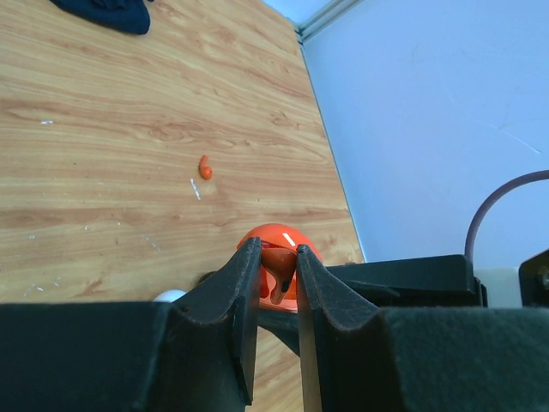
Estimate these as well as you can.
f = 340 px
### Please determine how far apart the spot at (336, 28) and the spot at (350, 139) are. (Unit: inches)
About 10.7 in.

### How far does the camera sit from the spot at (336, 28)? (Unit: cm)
The depth is 79.7 cm.

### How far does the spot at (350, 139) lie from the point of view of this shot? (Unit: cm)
Approximately 78.5 cm.

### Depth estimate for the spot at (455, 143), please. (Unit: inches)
Approximately 25.5 in.

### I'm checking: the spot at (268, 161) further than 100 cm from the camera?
no

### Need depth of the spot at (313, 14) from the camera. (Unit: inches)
Roughly 31.5 in.

